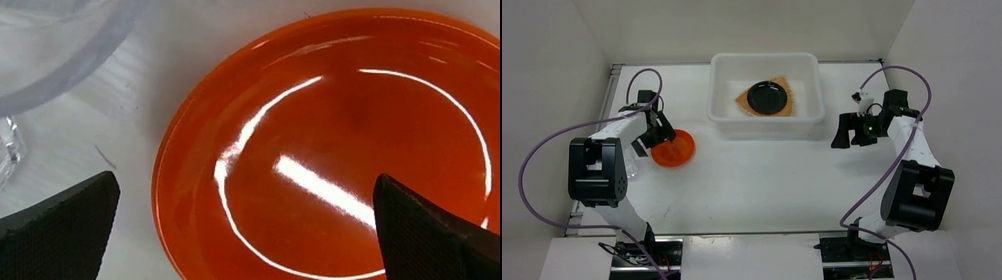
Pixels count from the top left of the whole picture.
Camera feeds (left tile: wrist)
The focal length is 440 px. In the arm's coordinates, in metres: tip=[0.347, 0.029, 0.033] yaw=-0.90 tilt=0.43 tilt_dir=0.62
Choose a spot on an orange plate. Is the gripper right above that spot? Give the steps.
Orange plate: at (362, 189)
Where the gripper would land: (243, 150)
Offset right in the picture ≈ 0.048 m
Offset up in the picture ≈ -0.019 m
Picture right, in the arm's axes = (cos(yaw), sin(yaw)) = (cos(-0.90), sin(-0.90)) = (0.622, -0.783)
Picture up, in the arm's axes = (-sin(yaw), cos(yaw)) = (0.783, 0.622)
Move = offset right × picture right + offset up × picture up = 0.048 × (0.622, -0.783) + (-0.019) × (0.783, 0.622) = (0.015, -0.049) m
Goal = tip + move = (0.347, 0.029) + (0.015, -0.049) = (0.362, -0.020) m
Length of the move = √(0.015² + (-0.049)²) = 0.051 m
Lined up (within 0.02 m)? 0.051 ≥ 0.02, so no
